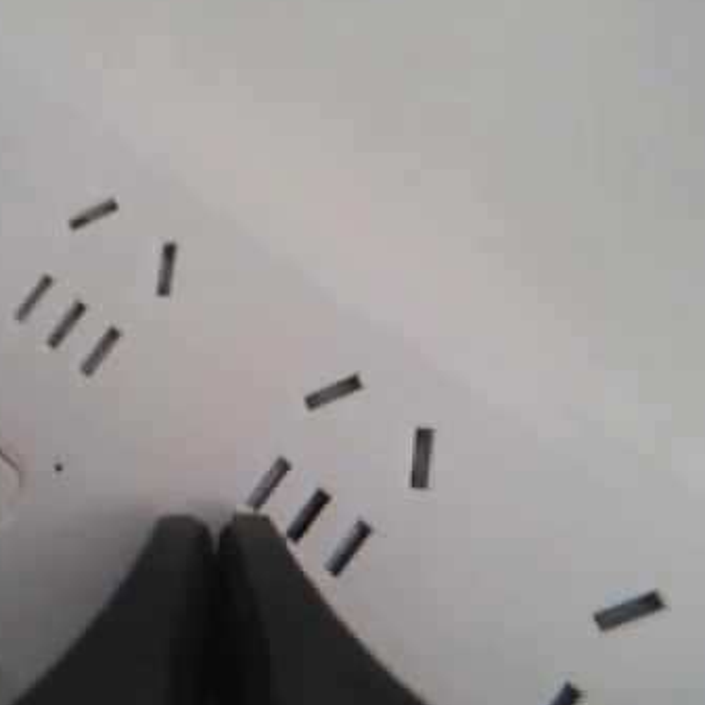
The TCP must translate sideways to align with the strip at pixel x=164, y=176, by 0.006 m to the left.
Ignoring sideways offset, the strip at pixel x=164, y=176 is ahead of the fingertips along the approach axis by 0.038 m.
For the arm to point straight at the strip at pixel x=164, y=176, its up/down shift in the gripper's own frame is 0.049 m up.
